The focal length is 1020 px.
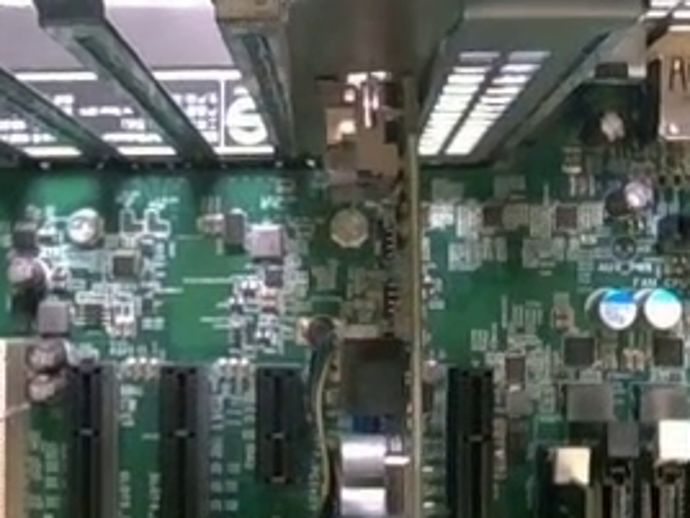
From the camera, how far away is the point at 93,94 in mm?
158

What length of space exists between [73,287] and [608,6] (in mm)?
144

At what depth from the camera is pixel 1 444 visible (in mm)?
206

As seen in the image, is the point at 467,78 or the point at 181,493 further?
the point at 181,493

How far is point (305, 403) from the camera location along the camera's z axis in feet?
0.711

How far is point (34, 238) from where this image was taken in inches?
8.76

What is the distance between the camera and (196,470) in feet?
0.705

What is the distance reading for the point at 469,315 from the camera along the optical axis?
0.222 m

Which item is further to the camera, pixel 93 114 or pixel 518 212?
pixel 518 212

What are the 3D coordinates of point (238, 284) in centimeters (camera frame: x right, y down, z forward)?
(-2.4, 0.6, 22.2)

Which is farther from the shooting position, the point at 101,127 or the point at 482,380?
the point at 482,380

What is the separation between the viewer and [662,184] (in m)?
0.223

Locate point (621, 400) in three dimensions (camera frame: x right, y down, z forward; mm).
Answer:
(59, 31, 220)

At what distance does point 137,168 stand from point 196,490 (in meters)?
0.072

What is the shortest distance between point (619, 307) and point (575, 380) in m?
0.019

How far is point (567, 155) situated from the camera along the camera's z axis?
22.4 cm

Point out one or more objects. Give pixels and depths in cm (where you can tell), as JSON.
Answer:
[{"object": "motherboard", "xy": [153, 266], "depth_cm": 22.3}, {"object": "gpu", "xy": [418, 444]}]

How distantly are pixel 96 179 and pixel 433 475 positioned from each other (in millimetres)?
99
